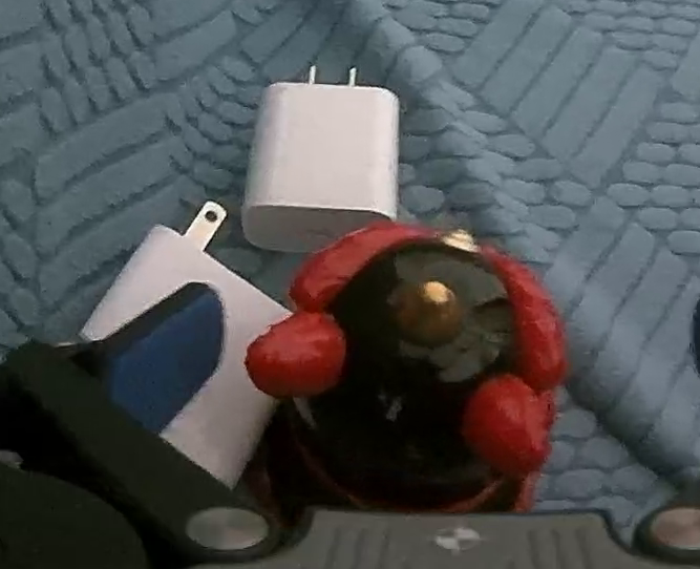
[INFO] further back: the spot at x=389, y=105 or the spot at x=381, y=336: the spot at x=389, y=105
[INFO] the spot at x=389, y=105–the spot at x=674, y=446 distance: 13 cm
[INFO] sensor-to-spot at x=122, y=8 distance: 19 cm
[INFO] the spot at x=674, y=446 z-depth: 20 cm
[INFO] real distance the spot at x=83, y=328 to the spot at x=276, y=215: 6 cm
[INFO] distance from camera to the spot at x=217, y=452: 18 cm
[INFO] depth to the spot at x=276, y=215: 22 cm
